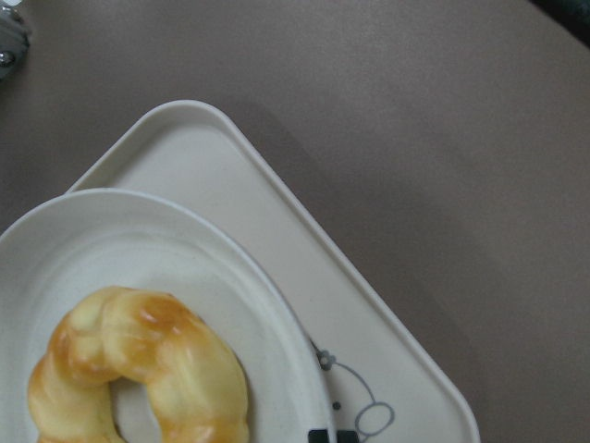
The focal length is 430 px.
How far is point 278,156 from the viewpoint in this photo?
208mm

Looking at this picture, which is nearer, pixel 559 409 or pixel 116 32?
pixel 559 409

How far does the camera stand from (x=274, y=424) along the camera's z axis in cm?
17.3

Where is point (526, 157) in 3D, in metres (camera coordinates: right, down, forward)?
(0.099, -0.027, 0.181)

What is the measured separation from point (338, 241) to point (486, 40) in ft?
0.363

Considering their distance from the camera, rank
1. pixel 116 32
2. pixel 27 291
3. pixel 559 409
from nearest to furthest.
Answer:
pixel 559 409, pixel 27 291, pixel 116 32

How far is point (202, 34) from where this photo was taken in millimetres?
221

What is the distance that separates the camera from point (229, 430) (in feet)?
0.530

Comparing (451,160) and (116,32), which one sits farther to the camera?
(116,32)

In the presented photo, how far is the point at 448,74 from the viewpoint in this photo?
0.191 metres

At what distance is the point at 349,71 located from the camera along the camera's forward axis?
202 millimetres

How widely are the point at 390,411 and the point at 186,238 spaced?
11.7 cm

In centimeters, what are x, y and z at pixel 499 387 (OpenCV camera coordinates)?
(8.6, 7.0, 18.0)

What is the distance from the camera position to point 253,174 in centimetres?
21.0

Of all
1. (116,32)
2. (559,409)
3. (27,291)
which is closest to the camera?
(559,409)

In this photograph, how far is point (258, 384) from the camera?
177 millimetres

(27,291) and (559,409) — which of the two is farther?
(27,291)

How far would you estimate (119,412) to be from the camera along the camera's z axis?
7.65 inches

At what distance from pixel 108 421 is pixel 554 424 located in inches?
7.43

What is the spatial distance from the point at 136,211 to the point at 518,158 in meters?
0.165

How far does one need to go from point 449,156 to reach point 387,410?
0.115 meters

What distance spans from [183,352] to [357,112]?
5.09 inches

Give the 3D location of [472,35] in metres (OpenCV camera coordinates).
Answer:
(0.079, -0.082, 0.189)
